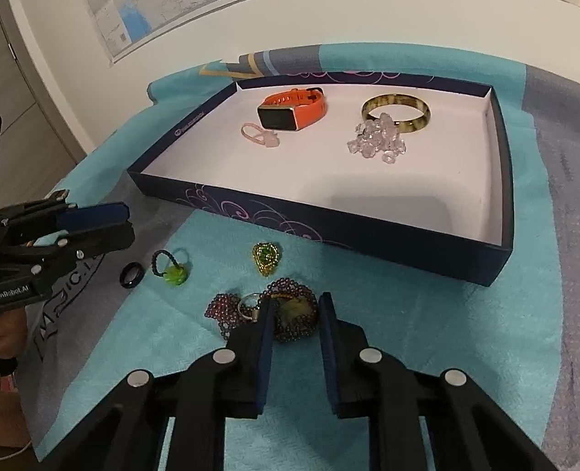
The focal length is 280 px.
- farther target (the surface at [392, 379], the surface at [484, 245]): the surface at [484, 245]
- est. distance the surface at [185, 391] to the surface at [484, 245]: 0.117 meters
- the surface at [246, 351]/the surface at [303, 387] farther from lens: the surface at [303, 387]
- real distance the surface at [392, 379] to the surface at [303, 387]: 0.057 meters
- closest to lens, the surface at [185, 391] or the surface at [123, 53]: the surface at [185, 391]
